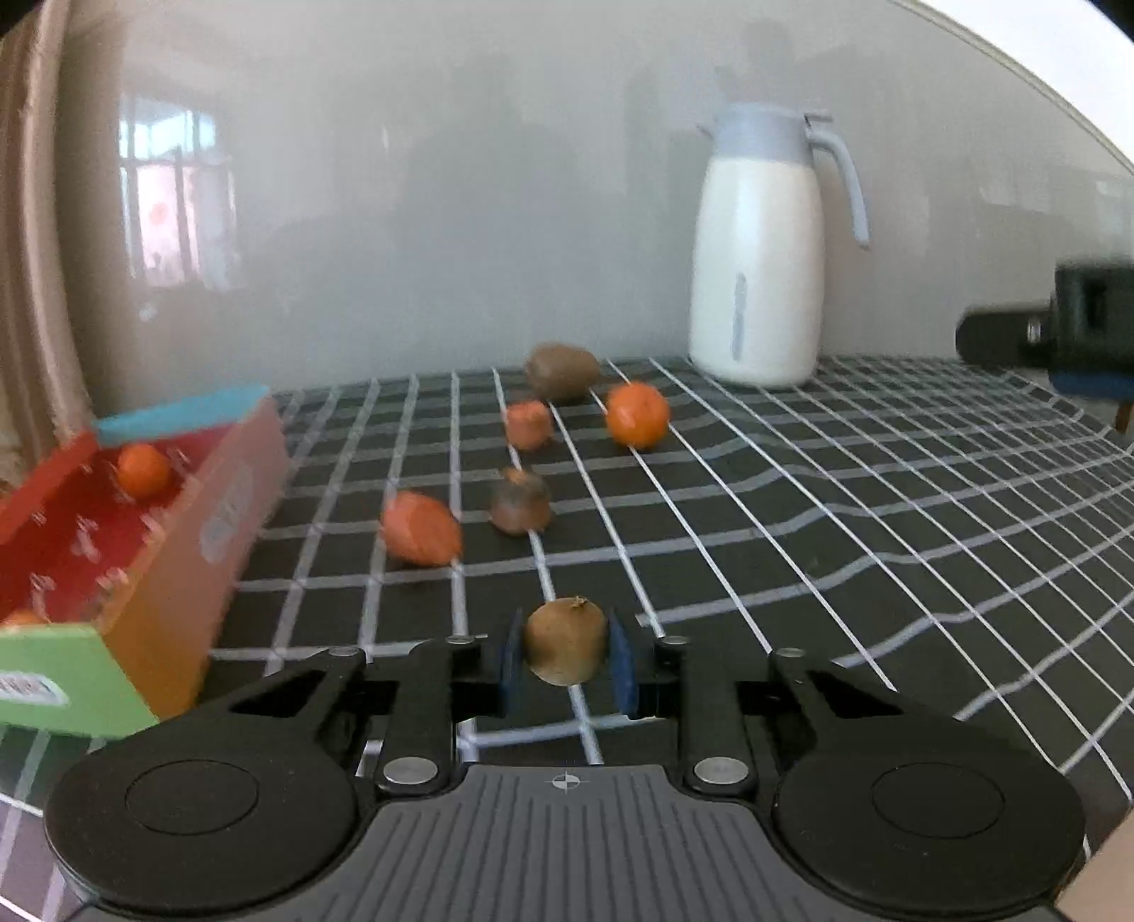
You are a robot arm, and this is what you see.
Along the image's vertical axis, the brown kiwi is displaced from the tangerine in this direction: down.
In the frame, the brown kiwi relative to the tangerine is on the right.
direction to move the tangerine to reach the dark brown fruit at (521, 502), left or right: right
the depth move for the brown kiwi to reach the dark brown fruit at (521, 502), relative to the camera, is farther
